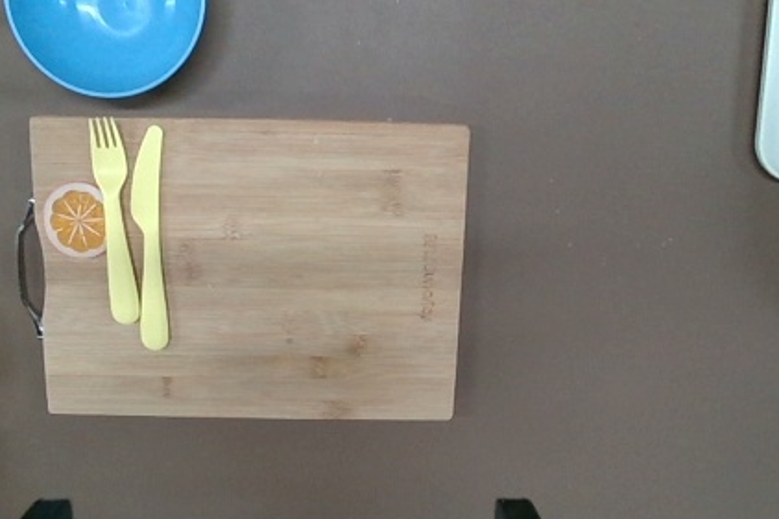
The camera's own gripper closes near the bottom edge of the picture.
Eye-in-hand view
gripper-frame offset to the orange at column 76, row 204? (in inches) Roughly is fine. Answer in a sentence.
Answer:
In the tool frame, the orange at column 76, row 204 is offset from the fingertips by 7 in left, 2 in up and 15 in forward.
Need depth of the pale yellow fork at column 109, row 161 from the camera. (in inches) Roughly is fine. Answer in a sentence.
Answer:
In this image, the depth of the pale yellow fork at column 109, row 161 is roughly 21 in.
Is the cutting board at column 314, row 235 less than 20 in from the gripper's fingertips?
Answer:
yes
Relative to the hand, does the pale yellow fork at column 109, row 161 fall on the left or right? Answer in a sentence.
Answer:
Horizontally, the pale yellow fork at column 109, row 161 is offset from the gripper to the left.
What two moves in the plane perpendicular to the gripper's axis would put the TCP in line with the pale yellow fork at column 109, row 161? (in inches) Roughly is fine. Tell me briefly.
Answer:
Move the gripper 6 in left and 4 in up.
